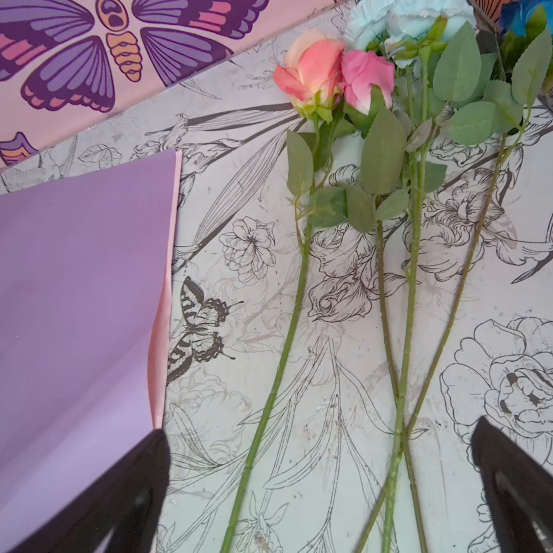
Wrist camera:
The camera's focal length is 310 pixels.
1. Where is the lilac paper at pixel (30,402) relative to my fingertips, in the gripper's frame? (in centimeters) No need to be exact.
26 left, then 14 down, then 14 forward
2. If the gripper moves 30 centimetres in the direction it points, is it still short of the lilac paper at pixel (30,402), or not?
No
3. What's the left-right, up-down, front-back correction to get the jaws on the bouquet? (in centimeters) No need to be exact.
11 right, then 11 up, then 23 forward
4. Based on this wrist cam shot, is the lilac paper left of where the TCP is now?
Yes
